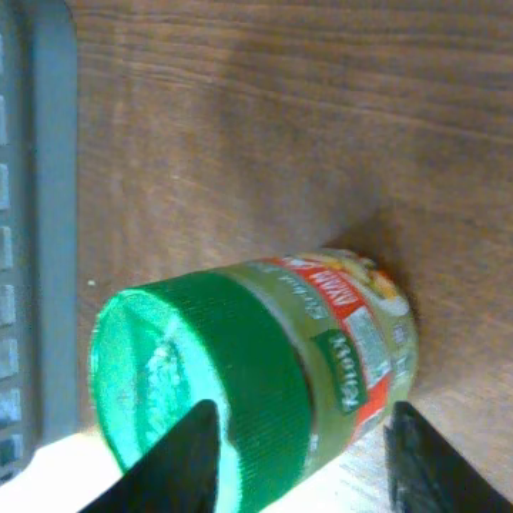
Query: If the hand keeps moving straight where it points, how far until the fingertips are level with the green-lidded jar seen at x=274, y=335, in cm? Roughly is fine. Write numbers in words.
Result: Two centimetres
